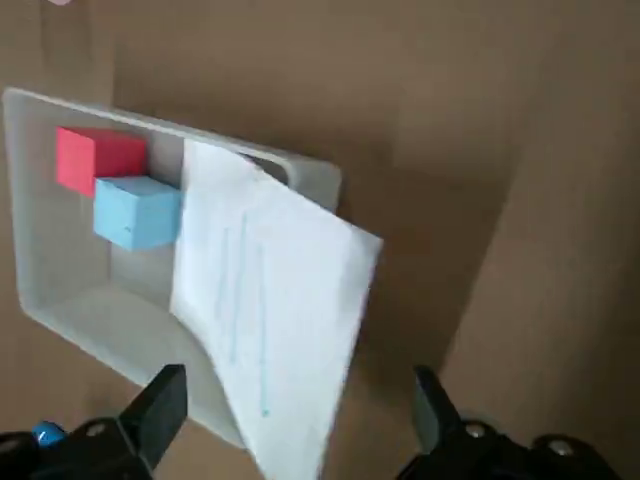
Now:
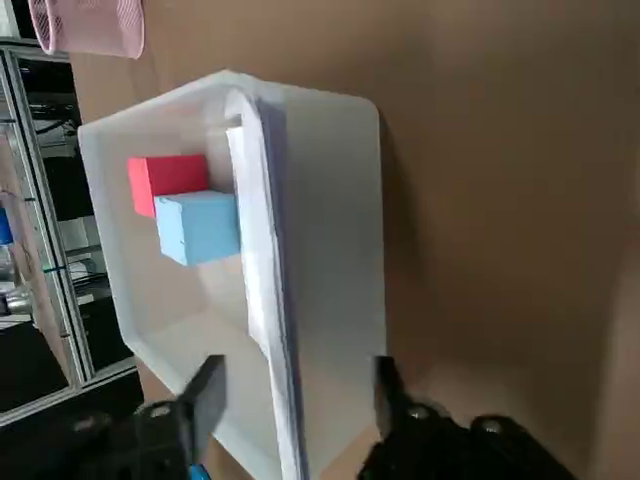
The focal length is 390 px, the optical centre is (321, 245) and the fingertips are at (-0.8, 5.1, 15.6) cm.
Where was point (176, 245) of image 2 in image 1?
[118, 230]
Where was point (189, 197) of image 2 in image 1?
[136, 186]
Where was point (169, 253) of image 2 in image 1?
[106, 235]
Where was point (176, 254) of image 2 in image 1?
[117, 238]
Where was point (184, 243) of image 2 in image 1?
[131, 231]
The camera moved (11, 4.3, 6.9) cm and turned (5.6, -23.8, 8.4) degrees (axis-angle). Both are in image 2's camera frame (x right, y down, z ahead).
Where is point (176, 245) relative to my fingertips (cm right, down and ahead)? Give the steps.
Same point in image 1: (118, 230)
Lens distortion: small
With the camera's turn undone = (118, 230) rotated by (-5.6, 23.8, -8.4) degrees = (298, 284)
Shift in x = 298 - 176 = 122 px
Pixels from centre = 298 - 321 = -23 px
Depth = (focal length * move right - pixels from centre * move ahead) / shift = (390 * 11 - (-23) * 6.9) / 122 = (4290 - (-158.7)) / 122 = 4448.7 / 122 = 36.5 cm
Right of the camera = (x - centre x) * depth / focal length = (176 - 321) * 36.5 / 390 = -13.6 cm
Down from the camera = (y - centre y) * depth / focal length = (245 - 245) * 36.5 / 390 = 0.0 cm
Offset = (right, down, depth) - fingertips = (-13.6, 0.0, 36.5) - (-0.8, 5.1, 15.6) = (-12.8, -5.1, 20.9) cm
Between the fingers? no
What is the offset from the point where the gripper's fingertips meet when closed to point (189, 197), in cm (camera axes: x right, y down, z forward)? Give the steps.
Same point in image 1: (136, 186)
Lens distortion: small
With the camera's turn undone = (136, 186) rotated by (-5.6, 23.8, -8.4) degrees = (307, 242)
Shift in x = 307 - 189 = 118 px
Pixels from centre = 307 - 321 = -14 px
Depth = (focal length * move right - pixels from centre * move ahead) / shift = (390 * 11 - (-14) * 6.9) / 118 = (4290 - (-96.6)) / 118 = 4386.6 / 118 = 37.2 cm
Right of the camera = (x - centre x) * depth / focal length = (189 - 321) * 37.2 / 390 = -12.6 cm
Down from the camera = (y - centre y) * depth / focal length = (197 - 245) * 37.2 / 390 = -4.6 cm
Offset = (right, down, depth) - fingertips = (-12.6, -4.6, 37.2) - (-0.8, 5.1, 15.6) = (-11.8, -9.7, 21.6) cm
Between the fingers? no
